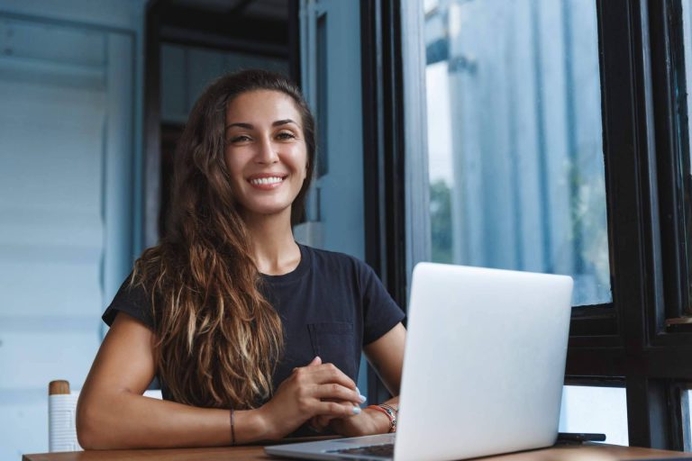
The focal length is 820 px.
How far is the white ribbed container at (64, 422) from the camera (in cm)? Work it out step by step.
Endpoints: (61, 394), (65, 452)
Physical size: about 13.0 cm
Size in pixels = sqrt((65 - 61)^2 + (452 - 394)^2) = 58 px
Depth = focal length * physical size / size in pixels = 820 * 13.0 / 58 = 183.8 cm
